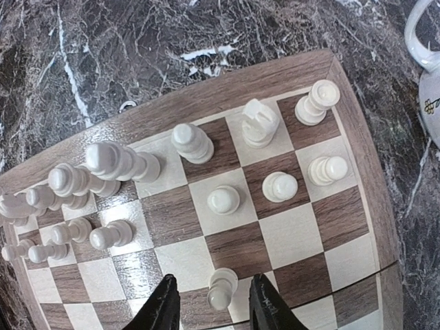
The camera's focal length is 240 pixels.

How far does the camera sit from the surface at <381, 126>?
142 millimeters
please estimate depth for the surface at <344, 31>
151 millimeters
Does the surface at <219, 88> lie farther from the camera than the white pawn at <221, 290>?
yep
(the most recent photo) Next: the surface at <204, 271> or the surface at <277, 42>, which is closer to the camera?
the surface at <204, 271>
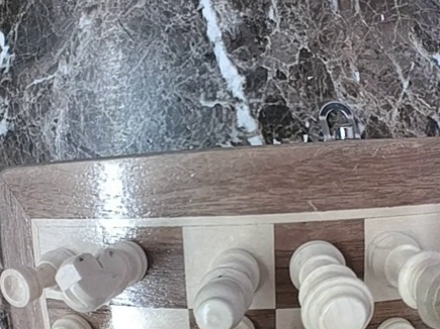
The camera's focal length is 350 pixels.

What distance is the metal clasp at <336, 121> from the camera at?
133 millimeters
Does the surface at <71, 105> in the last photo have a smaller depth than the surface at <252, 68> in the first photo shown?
nope
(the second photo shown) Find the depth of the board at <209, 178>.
115 millimeters
